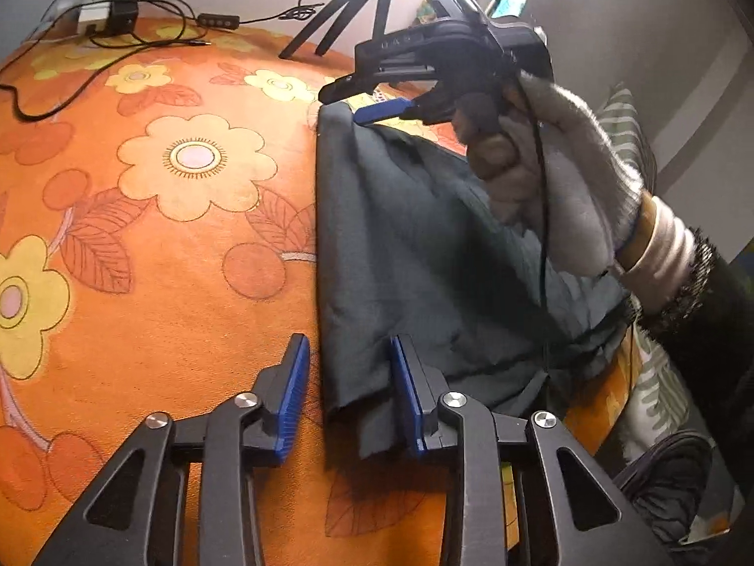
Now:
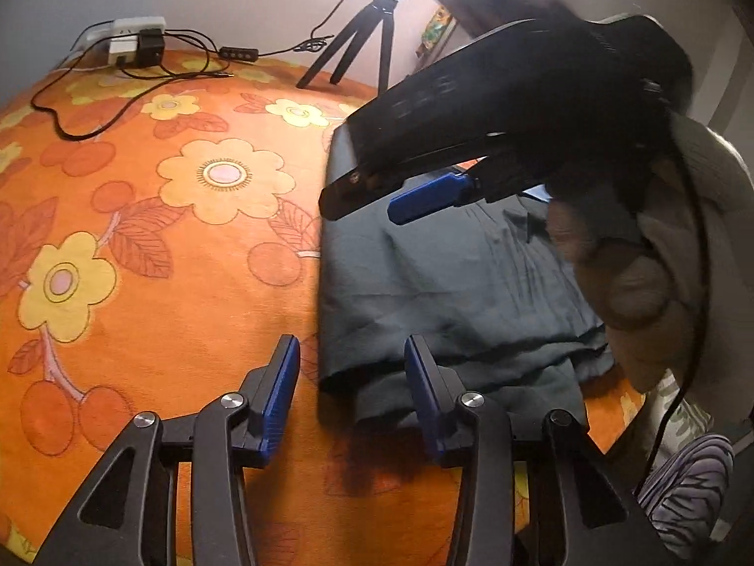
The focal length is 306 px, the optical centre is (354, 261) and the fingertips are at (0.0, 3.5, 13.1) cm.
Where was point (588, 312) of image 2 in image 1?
[582, 314]
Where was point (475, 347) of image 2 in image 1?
[476, 361]
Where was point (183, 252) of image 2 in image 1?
[147, 259]
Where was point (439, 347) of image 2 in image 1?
[441, 366]
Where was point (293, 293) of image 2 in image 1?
[278, 306]
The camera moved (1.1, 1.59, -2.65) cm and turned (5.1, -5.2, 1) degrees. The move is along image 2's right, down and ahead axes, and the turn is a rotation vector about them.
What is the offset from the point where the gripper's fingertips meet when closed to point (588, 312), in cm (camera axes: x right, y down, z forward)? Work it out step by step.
Same point in image 1: (582, 314)
Lens distortion: large, but it mostly cancels out here
Without the rotation = (582, 314) rotated by (-5.1, 5.2, -1) degrees = (635, 343)
Shift in x = 635 - 588 = 47 px
Pixels from centre = 635 - 354 = 281 px
Depth = (focal length * move right - pixels from centre * move ahead) / shift = (306 * 1.1 - 281 * (-2.65)) / 47 = (336.6 - (-744.65)) / 47 = 1081.25 / 47 = 23.0 cm
Right of the camera ~ 22.7 cm
Down from the camera ~ 4.9 cm
Offset = (right, down, depth) - fingertips = (22.7, 4.9, 23.0) - (0.0, 3.5, 13.1) = (22.7, 1.4, 9.9) cm
If I closed now, would that point be between the fingertips? no
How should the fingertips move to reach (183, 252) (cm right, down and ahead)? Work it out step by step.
Same point in image 1: (147, 259)
Lens distortion: large, but it mostly cancels out here
Without the rotation = (147, 259) rotated by (-5.1, 5.2, -1) degrees = (185, 289)
Shift in y = 289 - 252 = 37 px
Pixels from centre = 289 - 261 = 28 px
Depth = (focal length * move down - pixels from centre * move ahead) / shift = (306 * 1.59 - 28 * (-2.65)) / 37 = (486.54 - (-74.2)) / 37 = 560.74 / 37 = 15.2 cm
Right of the camera ~ -9.6 cm
Down from the camera ~ -0.5 cm
Offset = (right, down, depth) - fingertips = (-9.6, -0.5, 15.2) - (0.0, 3.5, 13.1) = (-9.6, -4.0, 2.1) cm
If I closed now, would that point be between the fingertips? no
